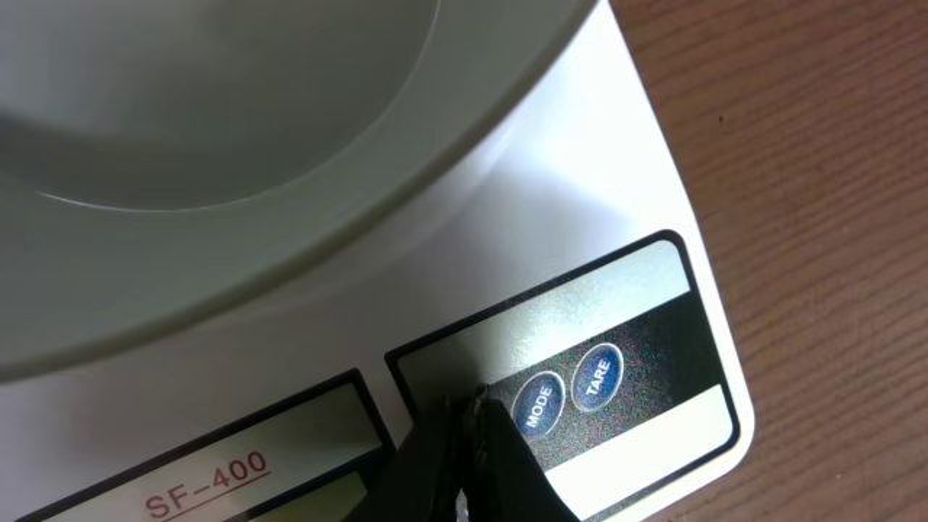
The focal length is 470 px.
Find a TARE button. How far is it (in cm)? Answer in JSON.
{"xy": [601, 369], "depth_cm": 10.2}
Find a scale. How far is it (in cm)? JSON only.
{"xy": [540, 295], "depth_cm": 9.8}
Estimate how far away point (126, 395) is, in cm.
8.5
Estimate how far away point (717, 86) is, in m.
0.129
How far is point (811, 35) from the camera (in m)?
0.133
